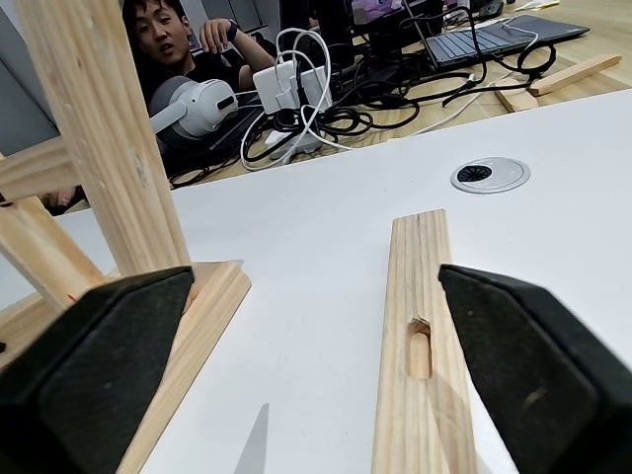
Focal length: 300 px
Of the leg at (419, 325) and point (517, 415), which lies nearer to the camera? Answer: Looks like point (517, 415).
